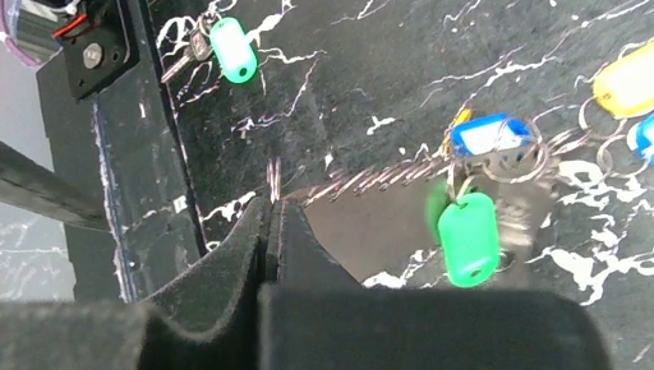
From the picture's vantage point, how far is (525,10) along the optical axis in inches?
10.21

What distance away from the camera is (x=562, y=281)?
0.243m

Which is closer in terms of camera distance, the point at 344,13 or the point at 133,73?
the point at 344,13

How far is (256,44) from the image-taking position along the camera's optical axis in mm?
338

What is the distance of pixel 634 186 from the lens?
0.232m

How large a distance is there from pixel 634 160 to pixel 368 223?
0.405ft

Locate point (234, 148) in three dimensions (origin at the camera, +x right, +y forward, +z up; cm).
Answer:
(-5.7, 33.8, 2.3)

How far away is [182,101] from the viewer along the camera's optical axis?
36.4 cm

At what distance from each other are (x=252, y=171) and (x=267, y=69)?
6.3 centimetres

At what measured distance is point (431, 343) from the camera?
1.31 inches

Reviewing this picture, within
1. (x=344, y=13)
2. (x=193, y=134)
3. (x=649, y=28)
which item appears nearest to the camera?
(x=649, y=28)

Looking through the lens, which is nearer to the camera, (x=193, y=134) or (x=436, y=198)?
(x=436, y=198)

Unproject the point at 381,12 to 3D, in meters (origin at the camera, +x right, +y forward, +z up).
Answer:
(0.029, 0.297, 0.094)

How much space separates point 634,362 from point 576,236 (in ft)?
0.171

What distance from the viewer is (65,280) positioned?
40.3 centimetres

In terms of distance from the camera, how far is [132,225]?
0.379 m

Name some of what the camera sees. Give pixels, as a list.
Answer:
- keyring (470, 240)

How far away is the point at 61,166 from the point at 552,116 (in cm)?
35.1
